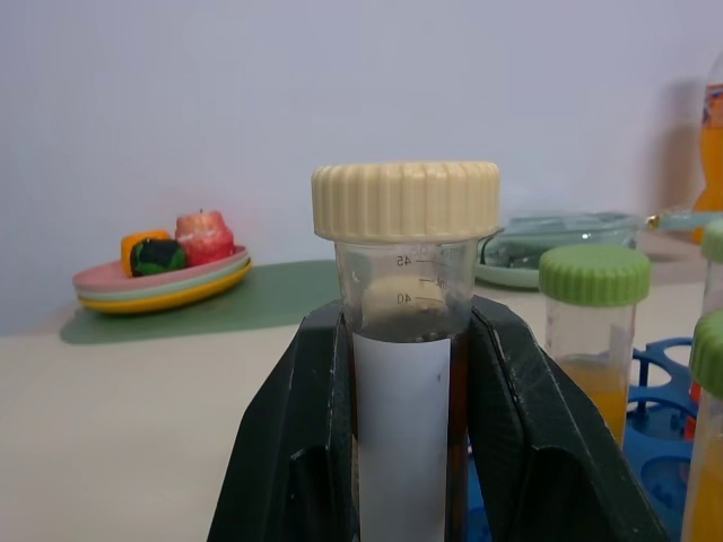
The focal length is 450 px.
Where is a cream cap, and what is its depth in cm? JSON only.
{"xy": [404, 202], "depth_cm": 6.8}
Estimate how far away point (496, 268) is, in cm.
46.4
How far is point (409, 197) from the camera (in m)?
0.07
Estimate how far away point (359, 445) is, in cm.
8.4
